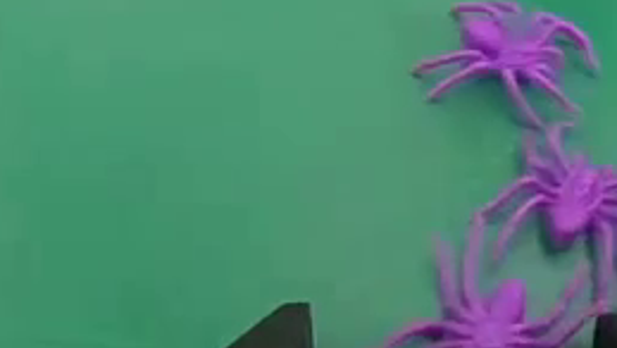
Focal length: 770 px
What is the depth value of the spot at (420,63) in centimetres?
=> Its depth is about 14.9cm.
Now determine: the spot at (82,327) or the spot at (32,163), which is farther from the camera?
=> The spot at (32,163) is the farther one.
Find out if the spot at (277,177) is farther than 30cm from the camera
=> no
